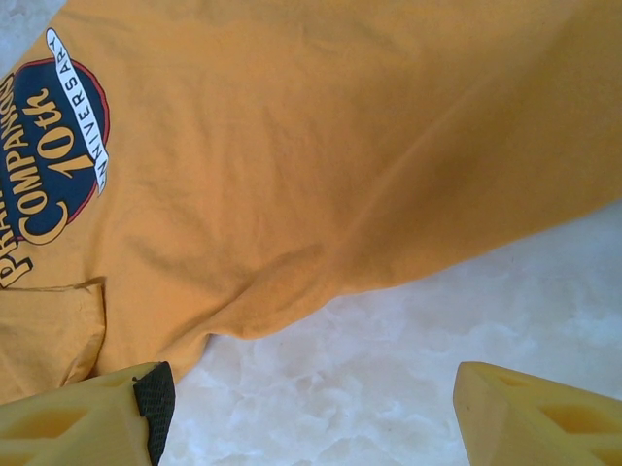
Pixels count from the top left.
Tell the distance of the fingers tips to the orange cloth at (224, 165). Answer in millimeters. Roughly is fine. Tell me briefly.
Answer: roughly 179 millimeters
